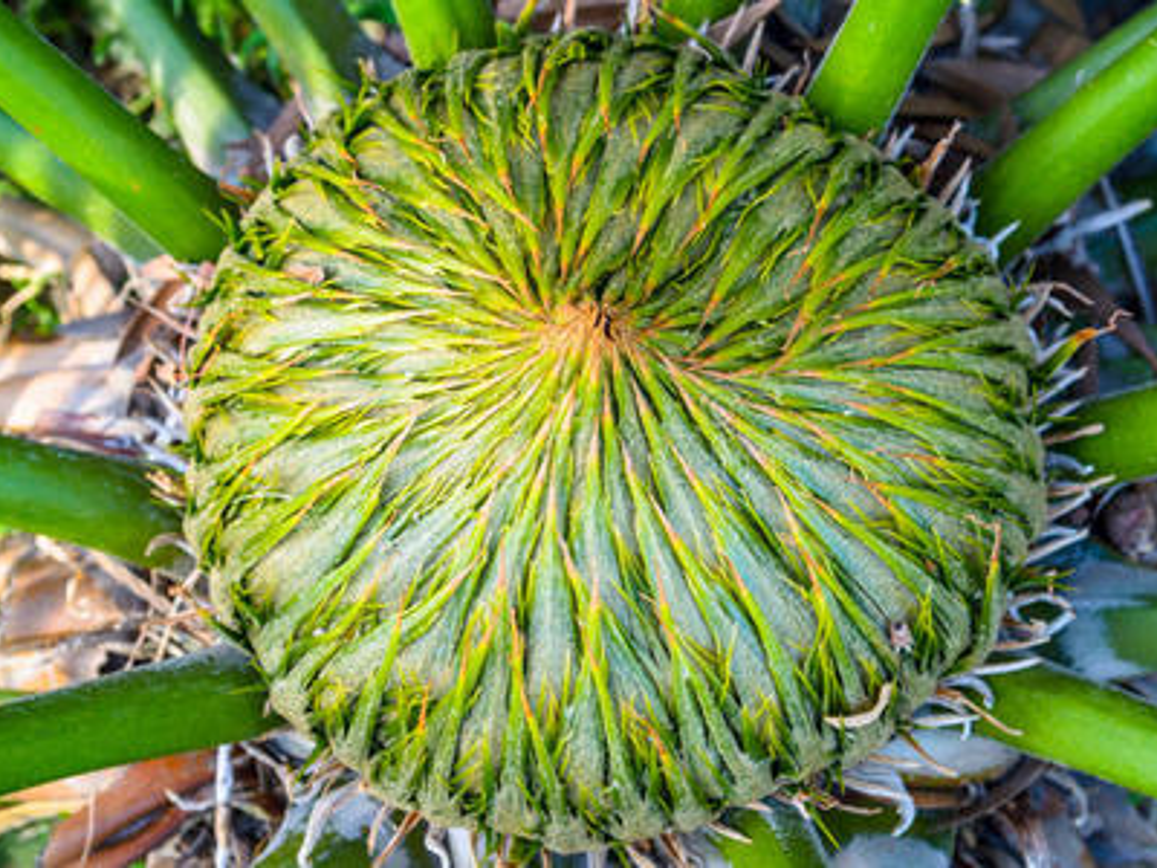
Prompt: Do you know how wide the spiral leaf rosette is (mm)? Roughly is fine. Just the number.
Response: 270

